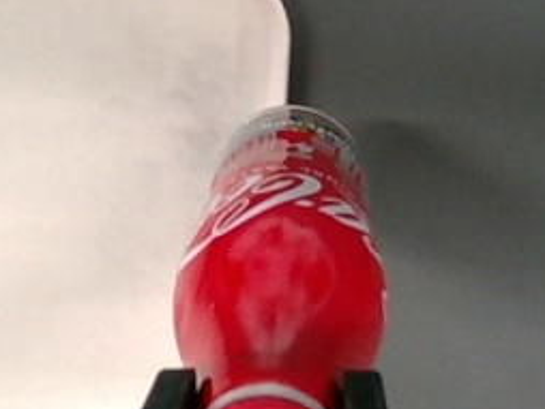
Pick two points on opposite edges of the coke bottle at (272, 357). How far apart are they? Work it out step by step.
Physical span ≈ 3.9 cm
Edges: (181, 357), (376, 357)
Span in pixels = 376 - 181 = 195 px
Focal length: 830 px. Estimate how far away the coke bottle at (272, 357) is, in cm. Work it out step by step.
Distance = focal length * physical span / span in pixels = 830 * 3.9 / 195 = 16.6 cm
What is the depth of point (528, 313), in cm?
35.6
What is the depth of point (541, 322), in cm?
35.6
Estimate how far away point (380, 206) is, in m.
0.355
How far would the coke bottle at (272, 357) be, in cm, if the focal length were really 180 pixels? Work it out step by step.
Distance = focal length * physical span / span in pixels = 180 * 3.9 / 195 = 3.6 cm
